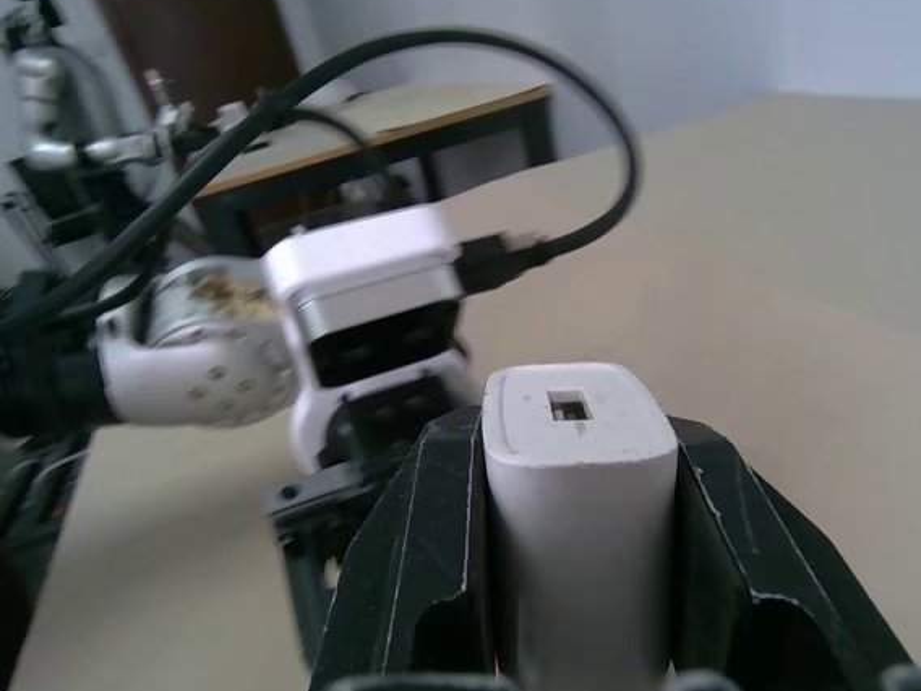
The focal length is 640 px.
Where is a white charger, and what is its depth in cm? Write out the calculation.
Location: (578, 438)
Edge pixels: (498, 549), (670, 547)
Size in the image = sqrt((670 - 498)^2 + (549 - 547)^2) = 172 px
Physical size ≈ 1.9 cm
Depth = focal length * physical size / size in the image = 640 * 1.9 / 172 = 7.1 cm
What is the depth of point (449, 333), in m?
0.187
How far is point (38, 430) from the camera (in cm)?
24.8
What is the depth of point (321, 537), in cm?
17.9
